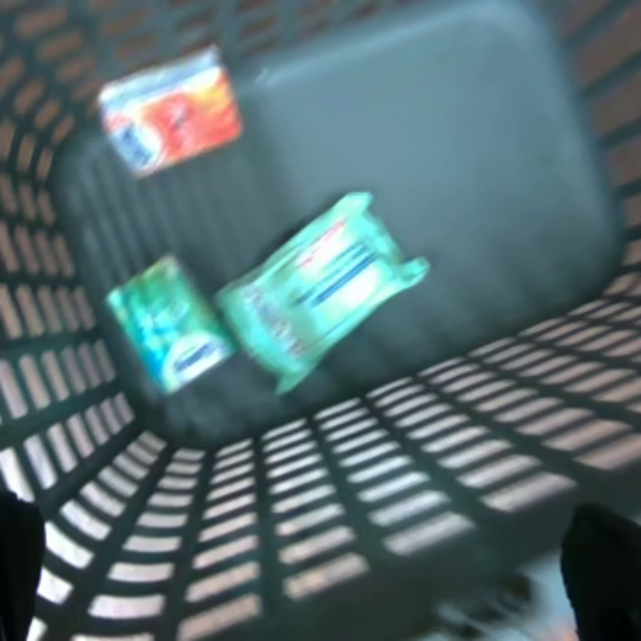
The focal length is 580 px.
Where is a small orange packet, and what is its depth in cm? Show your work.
Pixel: (171, 114)
Endpoints: (109, 135), (231, 90)
Span in the image = sqrt((231 - 109)**2 + (135 - 90)**2) = 130 px
True span ~ 7.7 cm
Distance = focal length * true span / span in the image = 580 * 7.7 / 130 = 34.4 cm
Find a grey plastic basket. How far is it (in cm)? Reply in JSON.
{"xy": [577, 373], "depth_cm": 28.1}
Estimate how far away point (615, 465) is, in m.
0.188
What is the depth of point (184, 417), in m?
0.385
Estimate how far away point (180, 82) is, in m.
0.333
